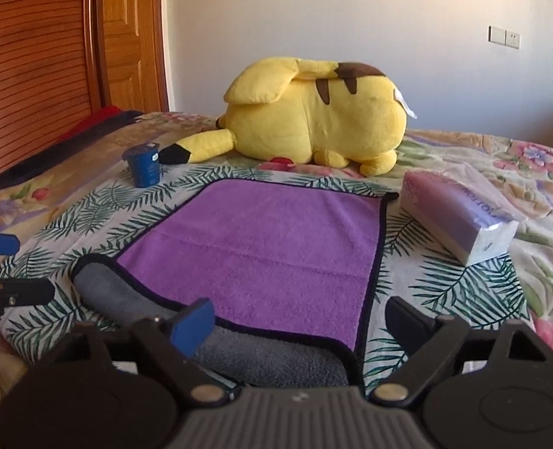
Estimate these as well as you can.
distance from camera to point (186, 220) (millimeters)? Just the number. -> 400
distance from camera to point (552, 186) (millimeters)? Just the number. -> 497
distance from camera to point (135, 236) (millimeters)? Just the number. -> 380
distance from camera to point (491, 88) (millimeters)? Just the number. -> 1138
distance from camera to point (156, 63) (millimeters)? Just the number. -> 1610
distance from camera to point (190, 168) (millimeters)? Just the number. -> 572
